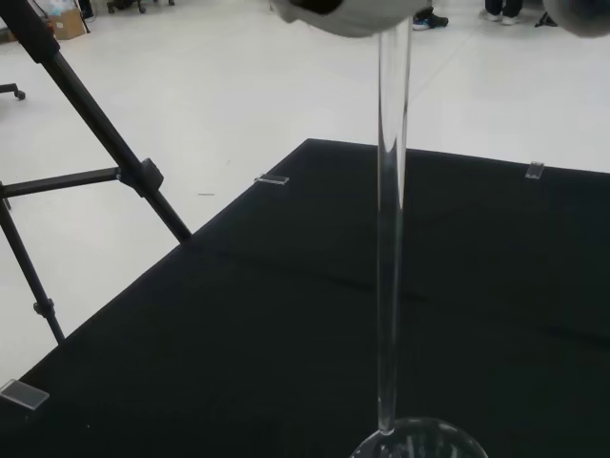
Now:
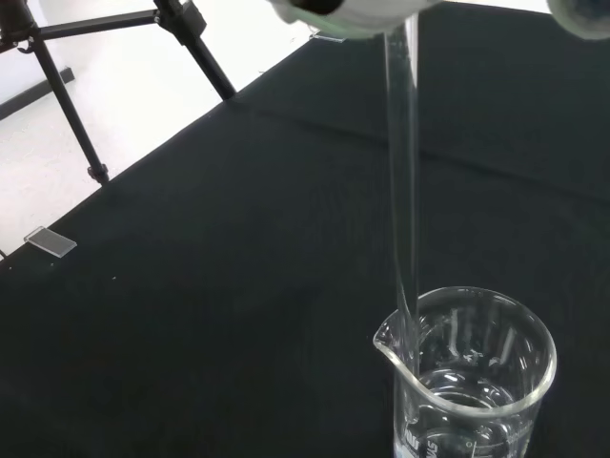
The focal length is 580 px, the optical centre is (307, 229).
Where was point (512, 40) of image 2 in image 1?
[428, 179]
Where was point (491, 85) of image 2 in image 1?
[415, 220]
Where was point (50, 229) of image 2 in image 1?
[22, 381]
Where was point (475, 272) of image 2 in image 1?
[420, 394]
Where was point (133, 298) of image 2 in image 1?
[110, 445]
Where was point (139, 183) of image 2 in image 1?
[106, 329]
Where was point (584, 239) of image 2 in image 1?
[508, 357]
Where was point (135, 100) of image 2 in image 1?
[74, 228]
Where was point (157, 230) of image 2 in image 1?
[127, 375]
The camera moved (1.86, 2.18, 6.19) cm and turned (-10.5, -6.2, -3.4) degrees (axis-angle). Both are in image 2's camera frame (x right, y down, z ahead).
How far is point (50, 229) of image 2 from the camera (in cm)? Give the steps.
In image 1: (22, 381)
Lens distortion: small
With the camera's turn undone = (22, 381) rotated by (10.5, 6.2, 3.4) degrees = (98, 253)
Shift in x = 98 − 50 = 48 px
Pixels from centre = 98 − 307 = -209 px
Depth = (focal length × move right − pixels from centre × move ahead) ÷ shift = (580 × 1.86 − (-209) × 6.19) ÷ 48 = (1078.8 − (-1293.71)) ÷ 48 = 2372.51 ÷ 48 = 49.4 cm
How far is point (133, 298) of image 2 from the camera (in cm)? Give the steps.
In image 1: (110, 445)
Lens distortion: small
With the camera's turn undone = (110, 445) rotated by (10.5, 6.2, 3.4) degrees = (177, 317)
Shift in x = 177 − 133 = 44 px
Pixels from centre = 177 − 307 = -130 px
Depth = (focal length × move right − pixels from centre × move ahead) ÷ shift = (580 × 1.86 − (-130) × 6.19) ÷ 44 = (1078.8 − (-804.7)) ÷ 44 = 1883.5 ÷ 44 = 42.8 cm
